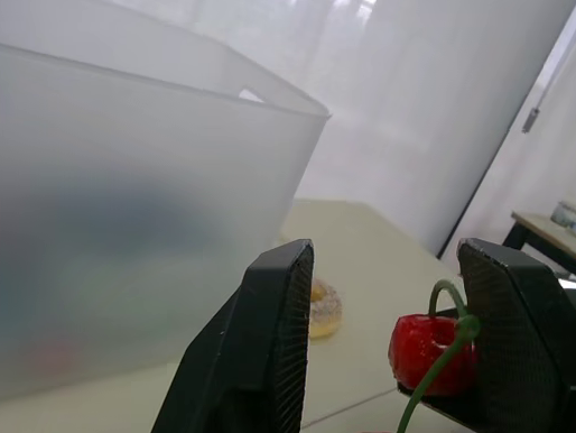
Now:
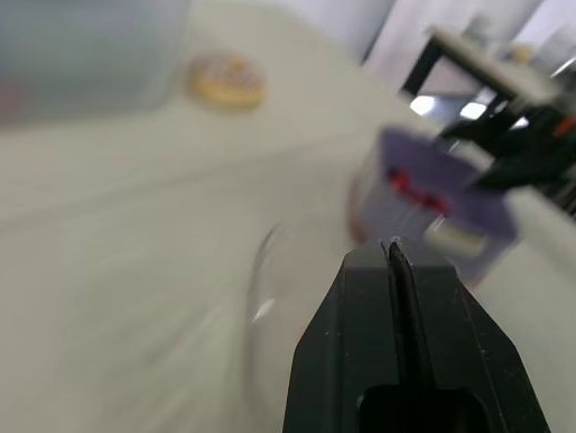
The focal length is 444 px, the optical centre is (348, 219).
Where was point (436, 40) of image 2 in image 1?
[522, 227]
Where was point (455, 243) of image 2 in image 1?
out of view
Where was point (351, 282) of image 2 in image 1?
on the gripper
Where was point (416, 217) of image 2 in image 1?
out of view
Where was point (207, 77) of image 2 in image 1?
hidden
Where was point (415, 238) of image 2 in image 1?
out of view
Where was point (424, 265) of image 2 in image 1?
on the gripper
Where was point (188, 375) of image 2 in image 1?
out of view
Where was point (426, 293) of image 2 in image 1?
on the gripper
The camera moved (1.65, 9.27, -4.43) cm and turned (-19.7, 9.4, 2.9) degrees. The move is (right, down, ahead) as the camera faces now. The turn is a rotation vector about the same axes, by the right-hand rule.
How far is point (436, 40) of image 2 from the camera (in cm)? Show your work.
Same point in image 1: (522, 227)
Lens distortion: small
Without the rotation = (522, 227) rotated by (19.7, -9.4, -2.9) degrees = (445, 65)
Shift in y = 65 - 40 = 25 px
Pixels from centre = 65 - 219 = -154 px
Depth = (focal length * move down - pixels from centre * move ahead) / shift = (444 * 9.27 - (-154) * (-4.43)) / 25 = (4115.88 - 682.22) / 25 = 3433.66 / 25 = 137.3 cm
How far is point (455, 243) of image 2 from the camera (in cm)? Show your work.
Same point in image 1: out of view, so can't triangulate
Depth ≈ 35.7 cm
